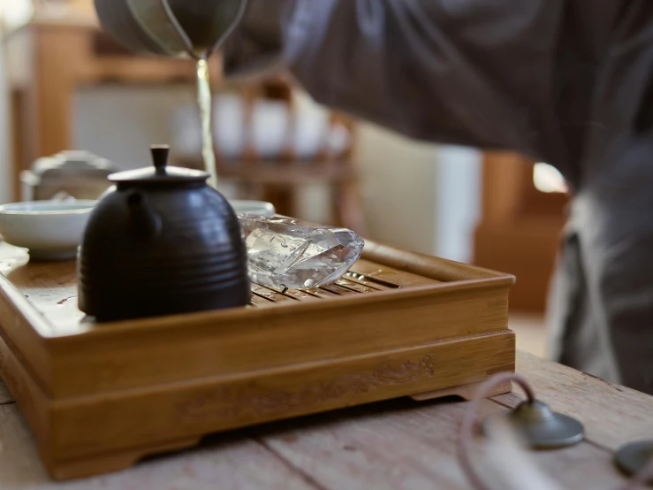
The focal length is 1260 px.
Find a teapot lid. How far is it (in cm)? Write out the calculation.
Location: (160, 171)
Edge pixels: (109, 176), (205, 172)
Size in the image = sqrt((205 - 109)^2 + (176 - 172)^2) = 96 px
Physical size: about 5.2 cm
Depth = focal length * physical size / size in the image = 1260 * 5.2 / 96 = 68.2 cm
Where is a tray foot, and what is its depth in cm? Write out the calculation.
Location: (113, 460)
Edge pixels: (51, 474), (200, 439)
Size in the image = sqrt((200 - 51)^2 + (474 - 439)^2) = 153 px
Physical size: about 7.7 cm
Depth = focal length * physical size / size in the image = 1260 * 7.7 / 153 = 63.4 cm
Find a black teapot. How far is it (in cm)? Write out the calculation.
Location: (161, 246)
Edge pixels: (78, 267), (239, 226)
Size in the image = sqrt((239 - 78)^2 + (267 - 226)^2) = 166 px
Physical size: about 8.7 cm
Depth = focal length * physical size / size in the image = 1260 * 8.7 / 166 = 66.0 cm
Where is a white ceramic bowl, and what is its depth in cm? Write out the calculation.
Location: (253, 207)
Edge pixels: (229, 202), (276, 210)
Size in the image = sqrt((276 - 229)^2 + (210 - 202)^2) = 48 px
Physical size: about 3.5 cm
Depth = focal length * physical size / size in the image = 1260 * 3.5 / 48 = 91.9 cm
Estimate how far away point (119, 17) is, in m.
0.86
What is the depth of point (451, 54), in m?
1.19
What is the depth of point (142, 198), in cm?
65.1
